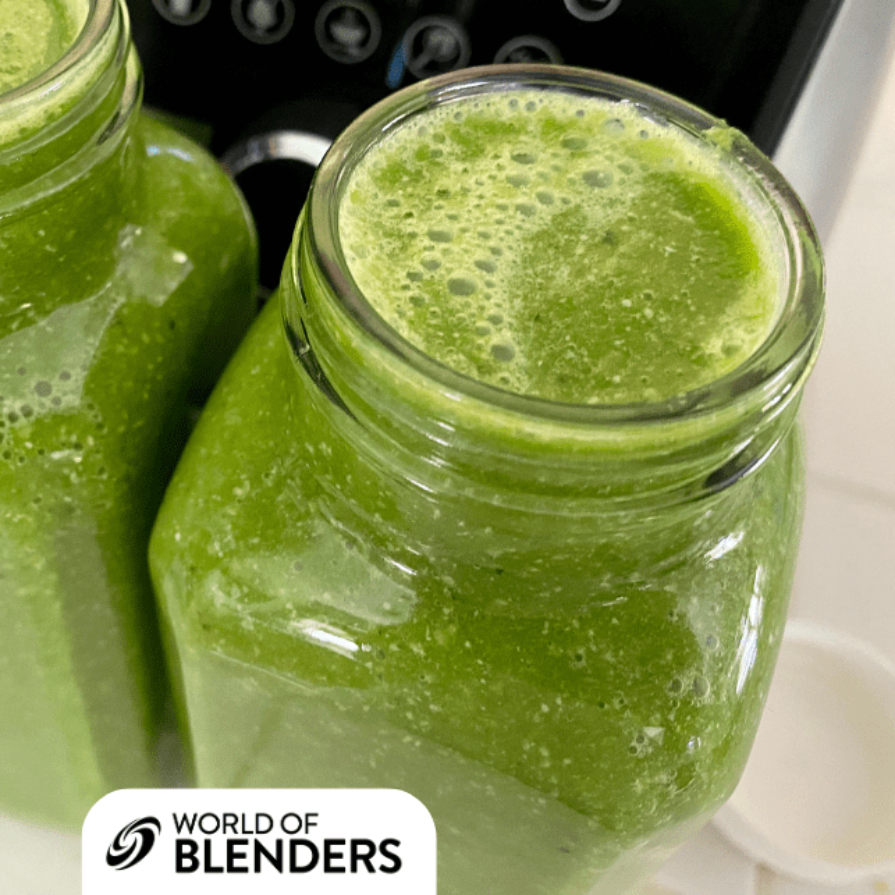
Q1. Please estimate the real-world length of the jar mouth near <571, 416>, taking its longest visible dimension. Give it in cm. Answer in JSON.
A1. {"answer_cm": 5.9}

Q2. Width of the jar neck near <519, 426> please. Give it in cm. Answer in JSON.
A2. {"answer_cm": 5.7}

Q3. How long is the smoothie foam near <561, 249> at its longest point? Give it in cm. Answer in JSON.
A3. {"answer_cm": 5.3}

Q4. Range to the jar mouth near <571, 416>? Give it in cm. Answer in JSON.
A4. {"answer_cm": 15.8}

